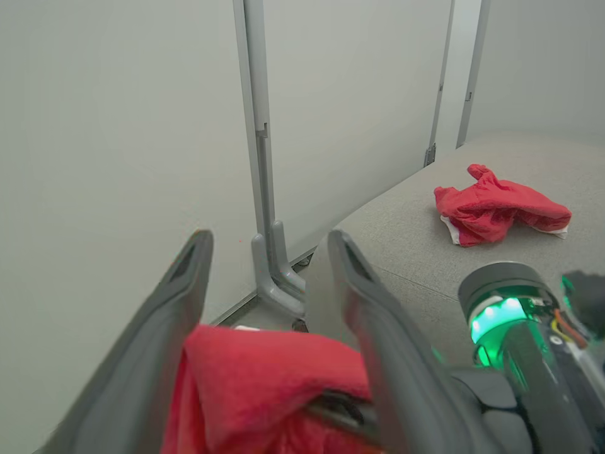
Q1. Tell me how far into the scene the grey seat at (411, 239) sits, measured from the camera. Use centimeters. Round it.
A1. 51 cm

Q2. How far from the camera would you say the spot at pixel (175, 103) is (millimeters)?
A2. 511 mm

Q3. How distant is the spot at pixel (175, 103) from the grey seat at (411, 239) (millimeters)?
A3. 459 mm

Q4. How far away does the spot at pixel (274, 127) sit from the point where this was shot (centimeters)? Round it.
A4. 72 cm

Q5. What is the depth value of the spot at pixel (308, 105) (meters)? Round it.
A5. 0.78 m

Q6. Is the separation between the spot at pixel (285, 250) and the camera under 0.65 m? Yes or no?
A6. no

